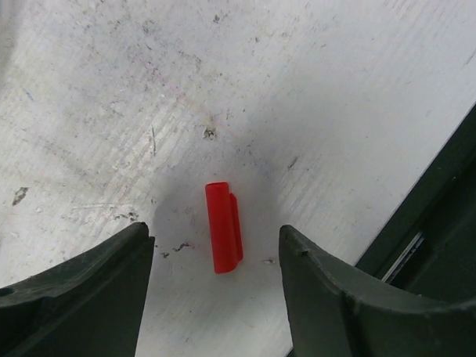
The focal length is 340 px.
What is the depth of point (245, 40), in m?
0.155
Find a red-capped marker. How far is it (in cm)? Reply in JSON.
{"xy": [220, 199], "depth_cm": 15.8}
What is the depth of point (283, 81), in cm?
15.8
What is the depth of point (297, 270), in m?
0.107
